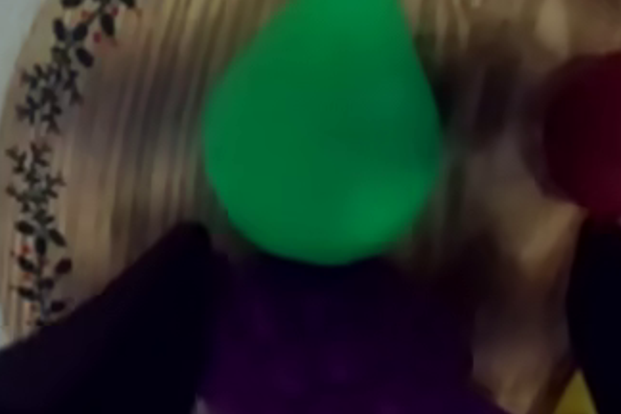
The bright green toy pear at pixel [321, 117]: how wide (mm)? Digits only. 64
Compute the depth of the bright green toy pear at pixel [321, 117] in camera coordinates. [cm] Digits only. 19.2
